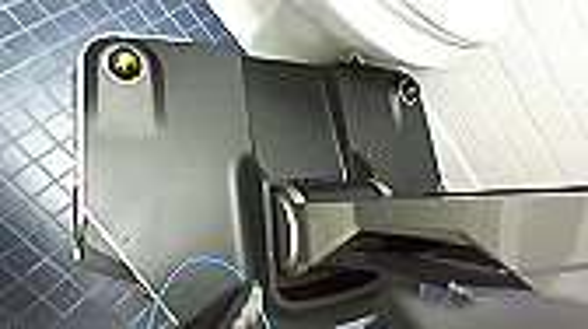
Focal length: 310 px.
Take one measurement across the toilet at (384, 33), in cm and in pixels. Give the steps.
Real span ~ 59.9 cm
Edges: (232, 33), (502, 33)
Span in pixels = 502 - 232 = 270 px
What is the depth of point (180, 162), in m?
0.471
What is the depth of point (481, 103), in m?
0.851
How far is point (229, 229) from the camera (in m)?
0.474
